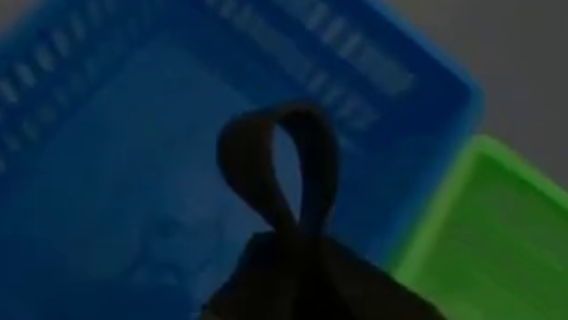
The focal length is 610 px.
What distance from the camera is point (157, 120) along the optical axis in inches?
8.43

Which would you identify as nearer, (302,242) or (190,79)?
(302,242)

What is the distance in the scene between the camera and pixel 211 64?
22.6 centimetres

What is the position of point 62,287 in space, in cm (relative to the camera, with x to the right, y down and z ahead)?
(-7.1, 4.1, 19.0)

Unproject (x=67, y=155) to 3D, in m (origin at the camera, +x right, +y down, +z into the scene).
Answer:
(-0.074, -0.002, 0.202)

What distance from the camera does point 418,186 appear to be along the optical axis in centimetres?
17.2

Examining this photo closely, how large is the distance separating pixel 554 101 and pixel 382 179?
4.45 inches

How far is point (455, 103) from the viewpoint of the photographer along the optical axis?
0.18 metres

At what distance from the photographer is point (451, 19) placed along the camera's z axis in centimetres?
26.1

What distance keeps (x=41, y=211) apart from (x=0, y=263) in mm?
21

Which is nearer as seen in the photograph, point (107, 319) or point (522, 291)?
point (107, 319)

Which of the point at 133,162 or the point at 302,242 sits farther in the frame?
the point at 133,162

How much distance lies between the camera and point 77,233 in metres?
0.20

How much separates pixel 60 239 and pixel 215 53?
0.288 ft

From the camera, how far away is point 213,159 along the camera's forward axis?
0.706 ft

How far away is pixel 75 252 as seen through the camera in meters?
0.20

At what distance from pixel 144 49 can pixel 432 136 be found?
0.11 metres

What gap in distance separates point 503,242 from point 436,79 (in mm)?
62

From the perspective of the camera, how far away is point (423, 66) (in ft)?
0.61

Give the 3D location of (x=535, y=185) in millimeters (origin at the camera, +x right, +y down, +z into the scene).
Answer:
(73, 7, 179)

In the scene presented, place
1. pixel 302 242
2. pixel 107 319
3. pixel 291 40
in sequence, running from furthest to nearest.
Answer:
pixel 291 40
pixel 107 319
pixel 302 242

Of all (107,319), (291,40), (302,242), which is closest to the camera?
(302,242)
